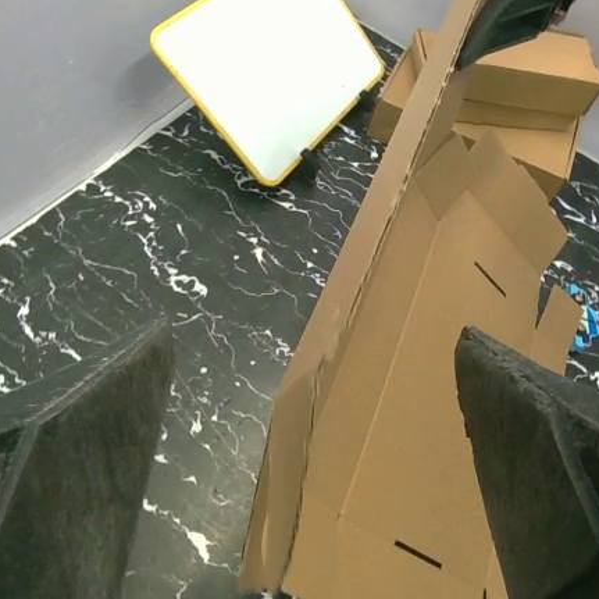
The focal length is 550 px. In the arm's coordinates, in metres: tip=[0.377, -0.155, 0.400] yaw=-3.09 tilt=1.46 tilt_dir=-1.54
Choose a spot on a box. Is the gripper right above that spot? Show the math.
Box: at (366, 509)
Where the gripper would land: (286, 402)
Offset right in the picture: about 0.083 m
Offset up in the picture: about 0.003 m
Picture right, in the arm's axes = (cos(yaw), sin(yaw)) = (cos(-3.09), sin(-3.09)) = (-0.999, -0.052)
Picture up, in the arm's axes = (-sin(yaw), cos(yaw)) = (0.052, -0.999)
Move = offset right * picture right + offset up * picture up = 0.083 * (-0.999, -0.052) + 0.003 * (0.052, -0.999) = (-0.083, -0.007) m
Goal = tip + move = (0.377, -0.155) + (-0.083, -0.007) = (0.294, -0.162) m
Length of the move = sqrt((-0.083)^2 + (-0.007)^2) = 0.083 m
Lined up (within 0.02 m)? 0.083 >= 0.02, so no
